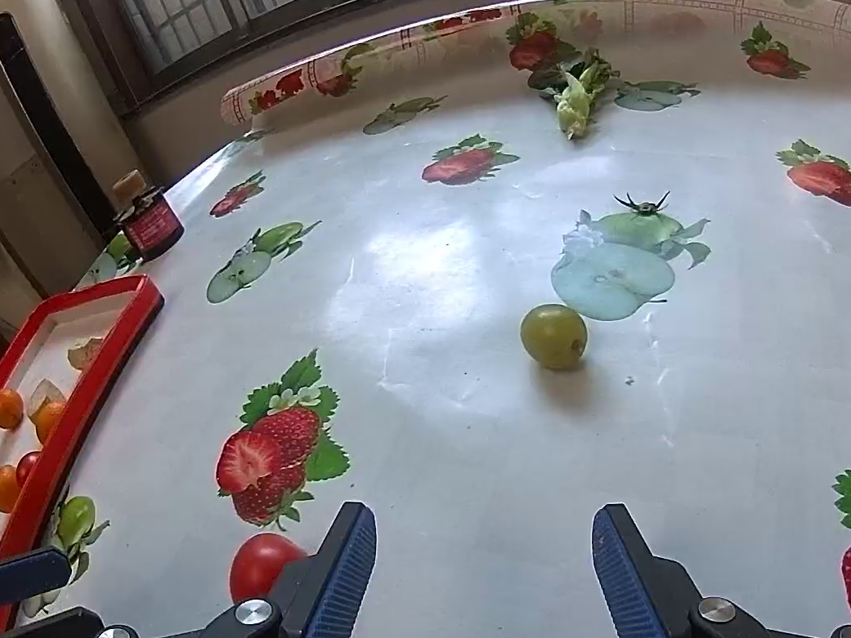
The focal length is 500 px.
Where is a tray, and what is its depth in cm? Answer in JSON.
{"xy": [97, 318], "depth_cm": 36.5}
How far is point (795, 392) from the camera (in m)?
0.171
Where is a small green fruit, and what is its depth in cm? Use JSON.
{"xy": [551, 328], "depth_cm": 19.6}
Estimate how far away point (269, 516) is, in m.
0.195
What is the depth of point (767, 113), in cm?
32.5
